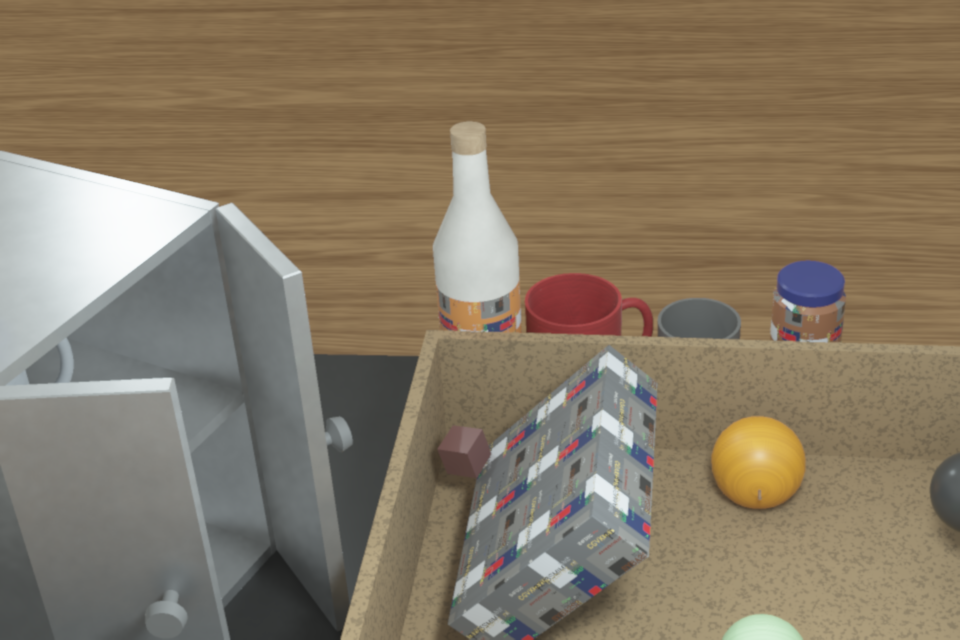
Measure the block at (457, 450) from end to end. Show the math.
True size ~ 4.6 cm
Opposite edges: (438, 447), (490, 455)
Size in pixels = sqrt((490 - 438)**2 + (455 - 447)**2) = 53 px
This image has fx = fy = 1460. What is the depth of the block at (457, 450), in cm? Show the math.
Distance from the camera = focal length * true size / size in pixels = 1460 * 4.6 / 53 = 126.7 cm
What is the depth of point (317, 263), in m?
3.06
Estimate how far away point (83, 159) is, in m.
3.50
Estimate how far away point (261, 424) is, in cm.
116.2
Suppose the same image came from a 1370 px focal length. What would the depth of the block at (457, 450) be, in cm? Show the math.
Distance from the camera = focal length * true size / size in pixels = 1370 * 4.6 / 53 = 118.9 cm
